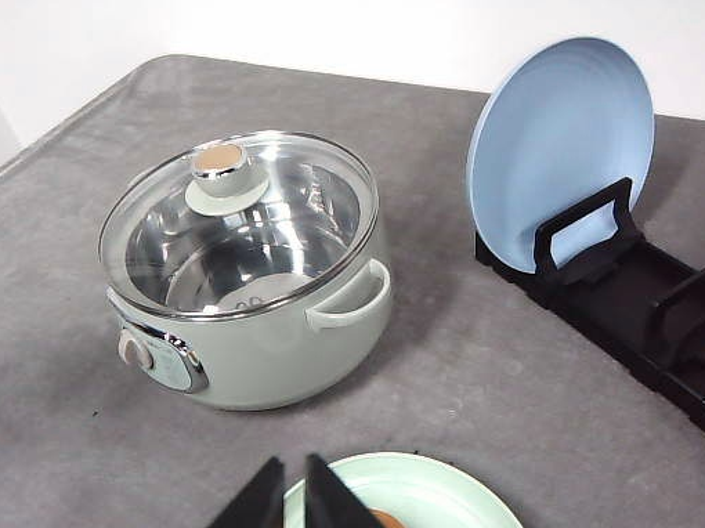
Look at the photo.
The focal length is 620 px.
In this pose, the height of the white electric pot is 7 in.
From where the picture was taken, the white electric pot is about 25 in away.
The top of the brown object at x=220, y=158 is 7 in above the tabletop.
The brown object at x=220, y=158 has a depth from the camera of 19 in.
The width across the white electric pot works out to 9 in.
